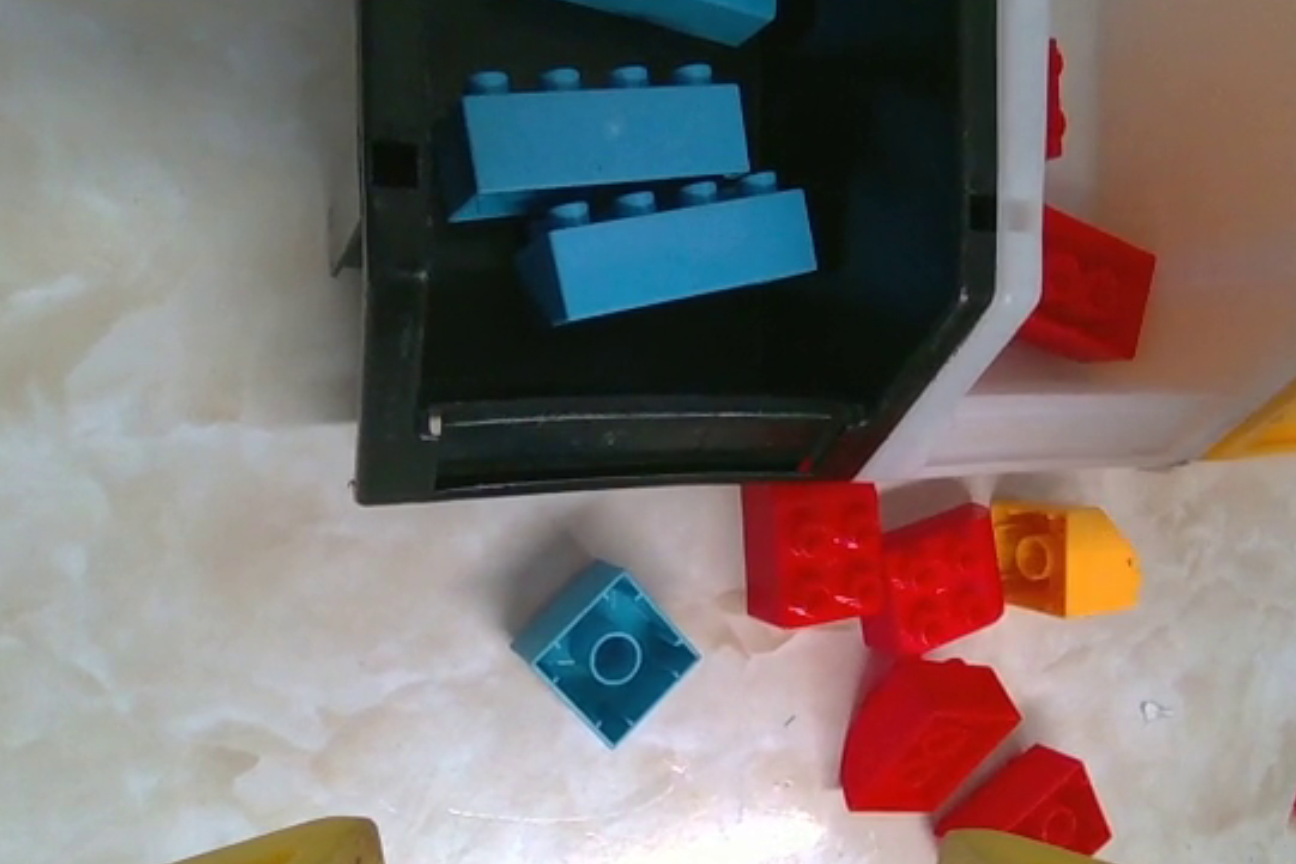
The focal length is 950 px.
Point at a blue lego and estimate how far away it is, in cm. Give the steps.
Pixel: (600, 645)
Edges: (556, 597), (659, 700)
Size in pixels = sqrt((659 - 556)^2 + (700 - 597)^2) = 146 px
Actual size ≈ 3.6 cm
Depth = focal length * actual size / size in pixels = 950 * 3.6 / 146 = 23.4 cm
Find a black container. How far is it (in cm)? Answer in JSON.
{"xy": [887, 75], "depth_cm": 20.1}
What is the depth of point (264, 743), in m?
0.217
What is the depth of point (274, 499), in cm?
21.3
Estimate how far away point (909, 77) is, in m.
0.195
